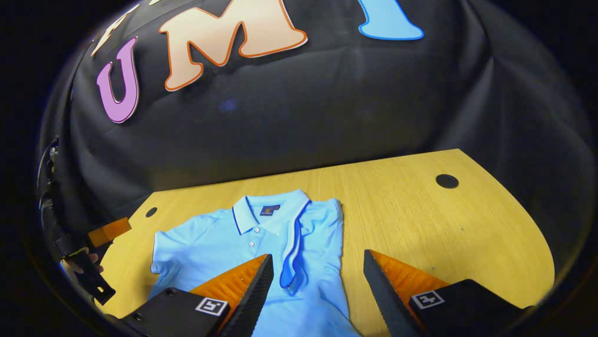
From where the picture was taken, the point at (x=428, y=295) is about 5.5 cm away.
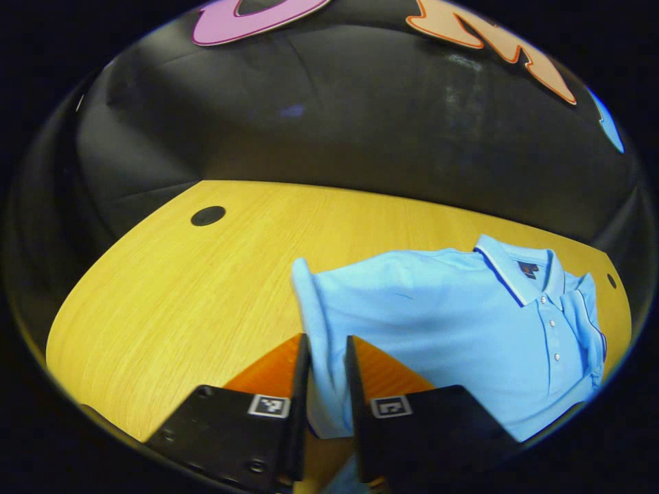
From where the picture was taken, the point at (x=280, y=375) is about 8.9 cm away.
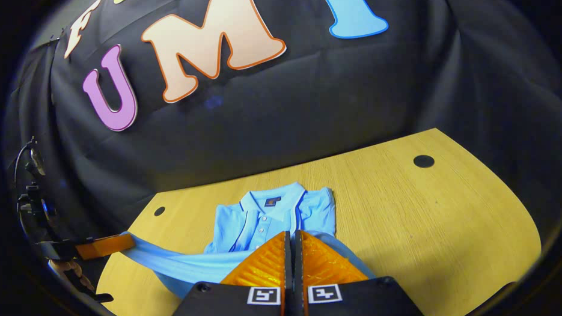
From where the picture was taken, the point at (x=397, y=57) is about 37.3 cm away.
